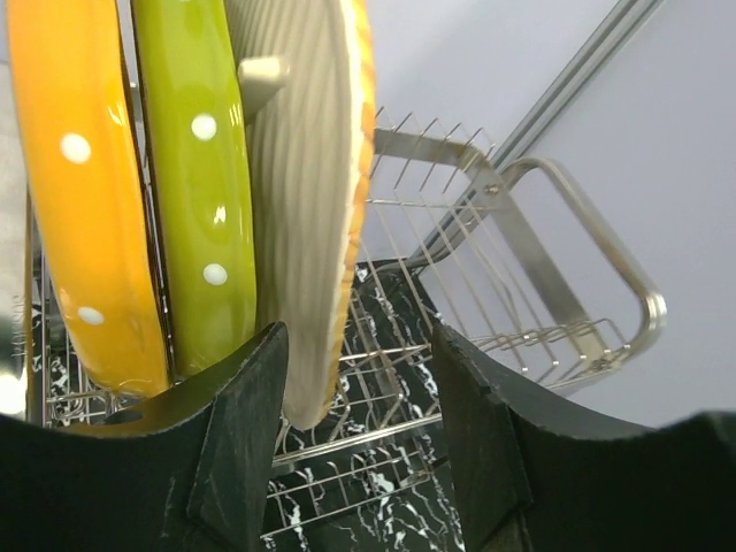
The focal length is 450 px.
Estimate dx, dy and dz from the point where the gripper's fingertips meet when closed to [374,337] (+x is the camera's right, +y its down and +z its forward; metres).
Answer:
(0.009, 0.074, 0.584)

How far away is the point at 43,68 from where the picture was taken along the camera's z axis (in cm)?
10.8

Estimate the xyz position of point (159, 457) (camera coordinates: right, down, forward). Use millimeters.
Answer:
(-26, 22, 54)

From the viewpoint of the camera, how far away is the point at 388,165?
0.623 metres

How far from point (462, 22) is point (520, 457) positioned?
506 millimetres

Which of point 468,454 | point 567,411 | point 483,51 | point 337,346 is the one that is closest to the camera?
point 567,411

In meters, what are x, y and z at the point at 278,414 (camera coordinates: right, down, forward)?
(-0.026, 0.038, 0.127)

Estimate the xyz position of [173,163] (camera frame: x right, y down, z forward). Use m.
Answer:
(-0.057, -0.033, 0.128)

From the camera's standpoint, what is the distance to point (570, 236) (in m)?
0.645

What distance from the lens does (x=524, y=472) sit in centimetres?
6.7

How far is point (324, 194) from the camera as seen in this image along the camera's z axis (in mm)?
127

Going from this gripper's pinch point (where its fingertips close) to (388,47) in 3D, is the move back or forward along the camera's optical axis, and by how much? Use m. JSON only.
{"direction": "forward", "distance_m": 0.305}

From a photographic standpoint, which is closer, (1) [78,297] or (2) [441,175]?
(1) [78,297]

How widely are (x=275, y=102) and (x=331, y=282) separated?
57 mm

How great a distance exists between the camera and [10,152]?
16.7 cm

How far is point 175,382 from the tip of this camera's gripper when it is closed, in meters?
0.073

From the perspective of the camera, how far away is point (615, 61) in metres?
0.568

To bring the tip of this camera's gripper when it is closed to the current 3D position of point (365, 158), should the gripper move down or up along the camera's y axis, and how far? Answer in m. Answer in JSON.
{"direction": "up", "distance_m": 0.051}

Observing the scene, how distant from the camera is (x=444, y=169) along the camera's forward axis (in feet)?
2.262

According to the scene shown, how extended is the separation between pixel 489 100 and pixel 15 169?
55.7 centimetres

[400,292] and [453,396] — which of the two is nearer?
[453,396]

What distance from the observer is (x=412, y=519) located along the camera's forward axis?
0.583 metres

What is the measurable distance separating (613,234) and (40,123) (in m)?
0.371

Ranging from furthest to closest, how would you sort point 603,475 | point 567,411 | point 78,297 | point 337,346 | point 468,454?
point 337,346
point 78,297
point 468,454
point 567,411
point 603,475

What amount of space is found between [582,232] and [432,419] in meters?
0.494

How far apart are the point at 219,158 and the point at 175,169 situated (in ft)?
0.042

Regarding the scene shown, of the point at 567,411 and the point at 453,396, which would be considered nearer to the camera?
the point at 567,411
